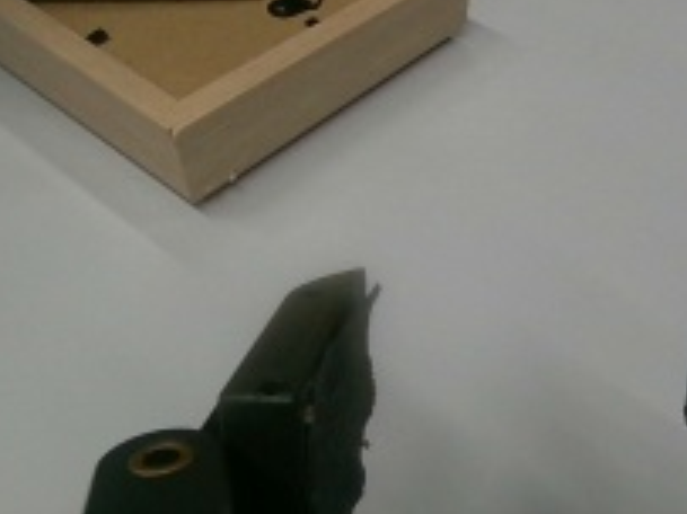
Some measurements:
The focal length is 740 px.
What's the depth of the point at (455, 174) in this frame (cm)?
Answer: 21.9 centimeters
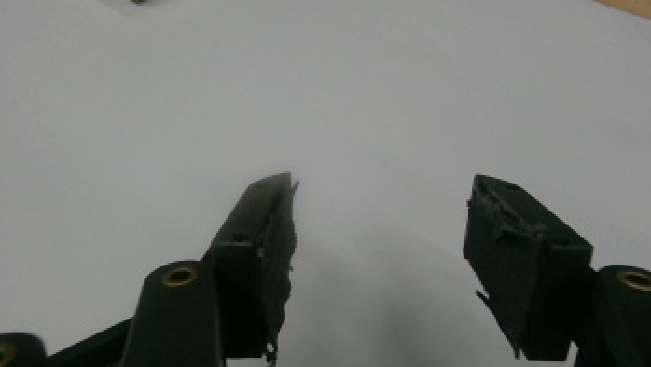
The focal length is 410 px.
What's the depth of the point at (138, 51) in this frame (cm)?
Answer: 26.0 centimeters
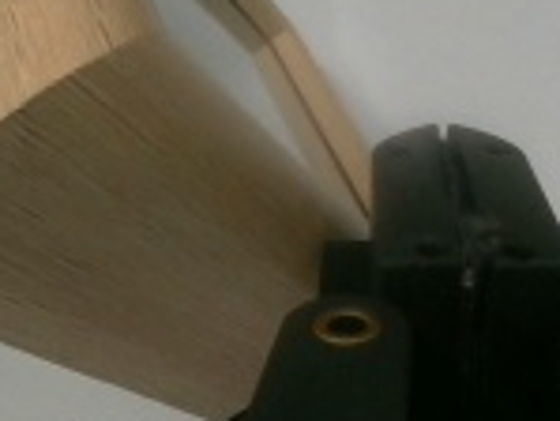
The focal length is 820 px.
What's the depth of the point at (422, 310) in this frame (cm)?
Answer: 7.9 centimeters
